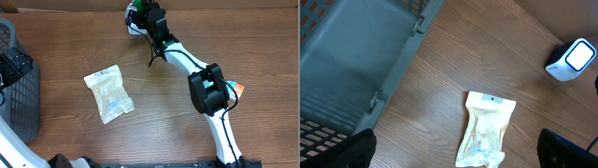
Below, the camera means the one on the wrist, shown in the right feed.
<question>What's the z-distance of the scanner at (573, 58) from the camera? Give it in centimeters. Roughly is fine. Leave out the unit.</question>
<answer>49</answer>
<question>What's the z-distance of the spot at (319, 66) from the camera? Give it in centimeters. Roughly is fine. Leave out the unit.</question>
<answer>37</answer>
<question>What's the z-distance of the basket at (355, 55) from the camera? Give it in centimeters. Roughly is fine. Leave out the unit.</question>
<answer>39</answer>
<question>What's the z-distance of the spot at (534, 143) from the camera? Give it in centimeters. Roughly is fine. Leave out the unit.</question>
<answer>51</answer>
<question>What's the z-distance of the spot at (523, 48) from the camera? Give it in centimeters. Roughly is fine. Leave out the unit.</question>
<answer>53</answer>
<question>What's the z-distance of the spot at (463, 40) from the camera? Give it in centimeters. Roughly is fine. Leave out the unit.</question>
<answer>49</answer>
